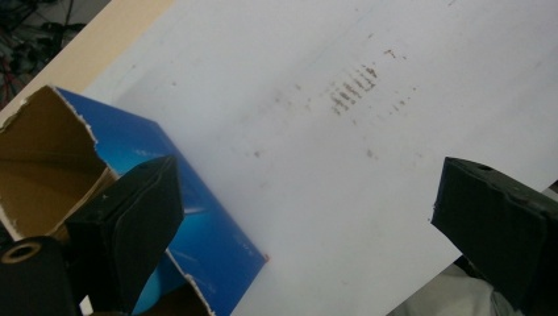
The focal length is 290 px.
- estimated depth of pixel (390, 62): 361 mm
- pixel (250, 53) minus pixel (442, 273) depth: -84 mm
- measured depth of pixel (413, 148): 352 mm
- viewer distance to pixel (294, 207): 369 mm
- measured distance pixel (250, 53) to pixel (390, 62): 183 mm
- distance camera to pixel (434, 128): 349 mm
